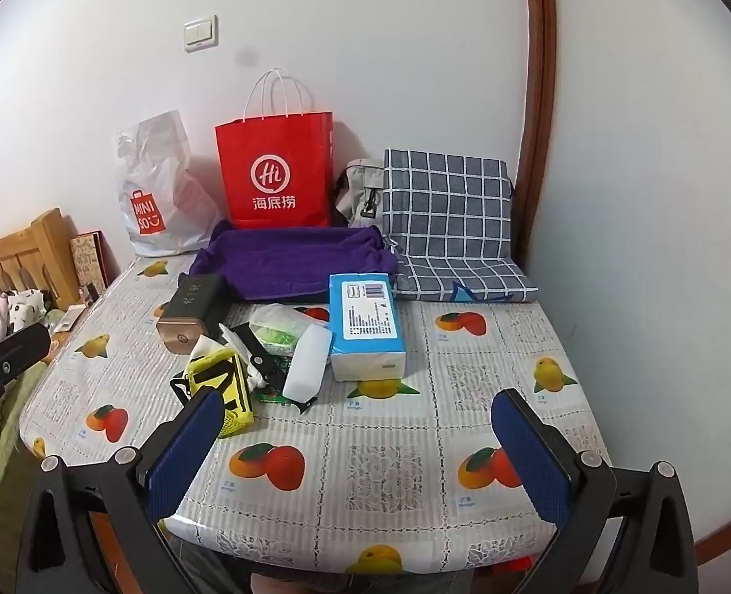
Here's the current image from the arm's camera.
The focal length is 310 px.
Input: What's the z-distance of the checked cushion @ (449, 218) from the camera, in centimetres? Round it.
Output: 59
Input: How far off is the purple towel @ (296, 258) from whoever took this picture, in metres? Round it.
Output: 0.61
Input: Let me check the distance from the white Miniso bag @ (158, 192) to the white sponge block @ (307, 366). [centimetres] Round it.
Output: 49
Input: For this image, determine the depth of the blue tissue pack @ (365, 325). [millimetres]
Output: 387
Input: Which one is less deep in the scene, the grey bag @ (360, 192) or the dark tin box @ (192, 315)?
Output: dark tin box
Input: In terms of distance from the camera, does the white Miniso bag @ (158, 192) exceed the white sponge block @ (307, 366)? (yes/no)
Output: Yes.
